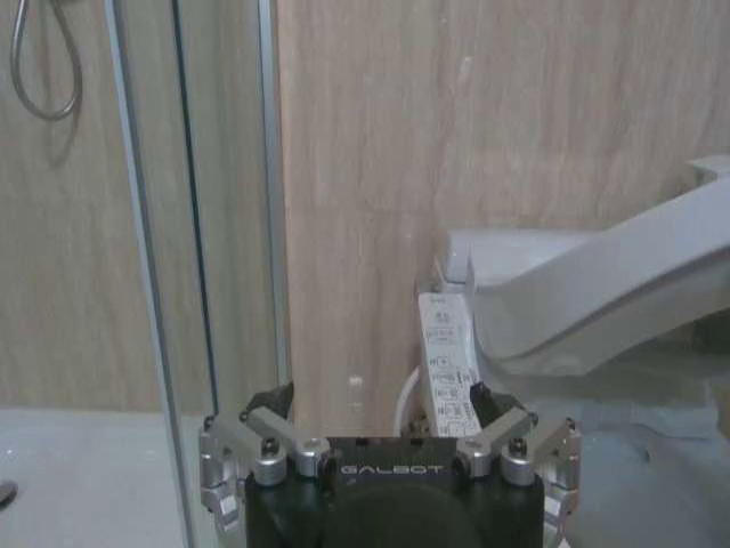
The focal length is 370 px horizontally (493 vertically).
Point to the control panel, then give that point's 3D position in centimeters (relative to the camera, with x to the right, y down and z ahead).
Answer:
[446, 372], at (11.0, 10.1, 52.2)

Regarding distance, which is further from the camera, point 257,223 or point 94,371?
point 94,371

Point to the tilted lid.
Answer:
(616,291)

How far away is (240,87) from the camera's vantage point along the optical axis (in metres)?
0.690

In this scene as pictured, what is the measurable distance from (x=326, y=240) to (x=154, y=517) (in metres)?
0.583

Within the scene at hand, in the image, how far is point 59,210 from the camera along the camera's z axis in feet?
2.788

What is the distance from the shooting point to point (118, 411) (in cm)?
95.8

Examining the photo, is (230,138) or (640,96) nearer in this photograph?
(230,138)

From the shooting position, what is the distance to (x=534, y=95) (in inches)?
31.78

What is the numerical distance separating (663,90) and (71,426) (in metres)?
1.525

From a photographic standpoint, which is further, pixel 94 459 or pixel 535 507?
pixel 94 459

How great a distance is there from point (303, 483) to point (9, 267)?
44.73 inches

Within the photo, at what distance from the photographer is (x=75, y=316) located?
0.908m

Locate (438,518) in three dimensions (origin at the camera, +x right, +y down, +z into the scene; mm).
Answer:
(19, 50, 101)

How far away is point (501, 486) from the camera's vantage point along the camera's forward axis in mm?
114

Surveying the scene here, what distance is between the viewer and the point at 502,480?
117mm

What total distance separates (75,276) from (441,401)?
0.904m

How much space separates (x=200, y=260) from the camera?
459mm

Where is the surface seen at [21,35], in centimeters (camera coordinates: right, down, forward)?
(-72.0, -37.5, 76.7)
